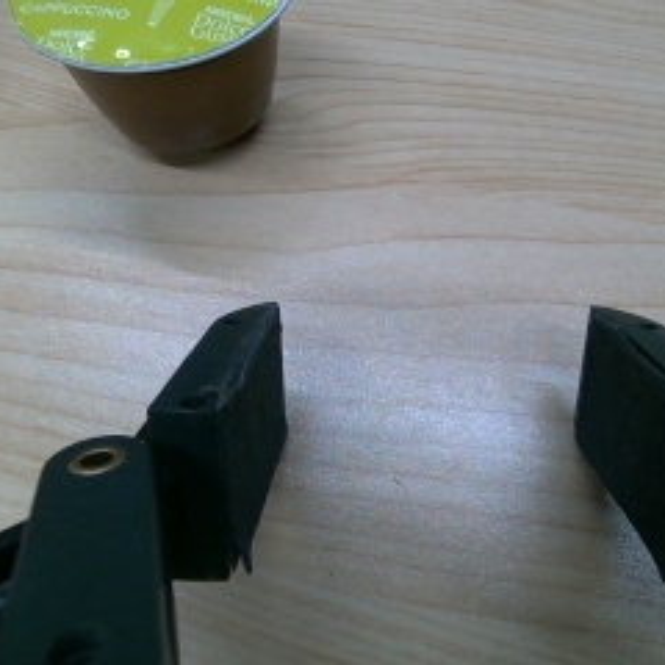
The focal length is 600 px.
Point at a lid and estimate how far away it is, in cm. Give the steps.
Location: (109, 34)
Opposite edges: (23, 36), (256, 36)
Size in pixels = 256 - 23 = 233 px
Actual size ≈ 4.1 cm
Distance from the camera = focal length × actual size / size in pixels = 600 × 4.1 / 233 = 10.6 cm
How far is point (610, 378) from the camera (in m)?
0.084
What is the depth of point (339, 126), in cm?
14.5
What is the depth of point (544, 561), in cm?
9.7
